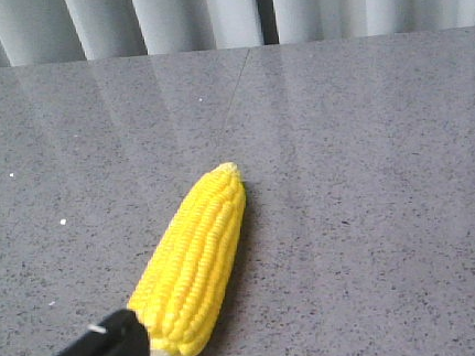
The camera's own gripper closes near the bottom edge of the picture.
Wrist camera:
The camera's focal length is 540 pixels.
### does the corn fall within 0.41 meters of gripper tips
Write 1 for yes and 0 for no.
1

